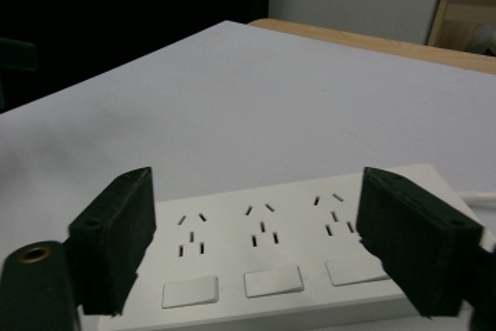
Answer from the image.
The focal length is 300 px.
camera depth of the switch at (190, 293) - 6 in
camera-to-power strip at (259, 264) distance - 6 in
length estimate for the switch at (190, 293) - 1 in
